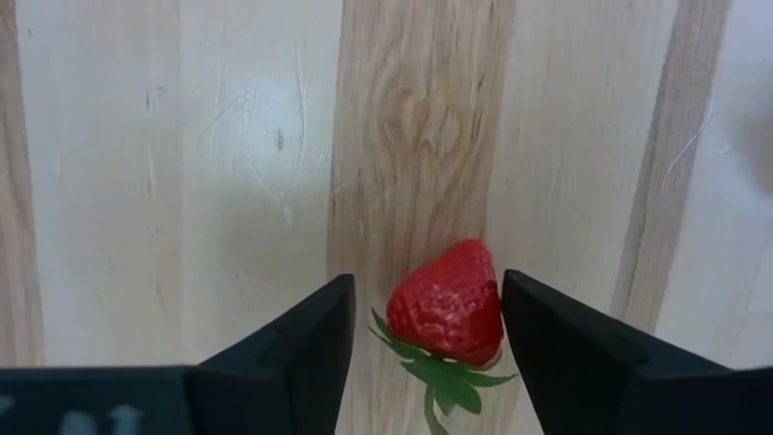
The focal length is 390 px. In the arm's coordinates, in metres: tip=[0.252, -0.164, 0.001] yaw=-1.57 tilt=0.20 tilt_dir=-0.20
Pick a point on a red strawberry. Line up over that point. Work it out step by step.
Red strawberry: pixel (447, 301)
Going straight down, the gripper lands at: (426, 290)
Gap right in the picture: about 0.003 m
Gap up in the picture: about 0.002 m
Picture right, in the arm's axes = (cos(yaw), sin(yaw)) = (cos(-1.57), sin(-1.57)) = (0.001, -1.000)
Picture up, in the arm's axes = (-sin(yaw), cos(yaw)) = (1.000, 0.001)
Move = gap right * picture right + gap up * picture up = 0.003 * (0.001, -1.000) + 0.002 * (1.000, 0.001) = (0.002, -0.003) m
Target = tip + move = (0.252, -0.164) + (0.002, -0.003) = (0.254, -0.167) m
Distance to move = sqrt(0.002^2 + (-0.003)^2) = 0.004 m
Lined up to begin with (within 0.02 m)? 0.004 < 0.02, so yes
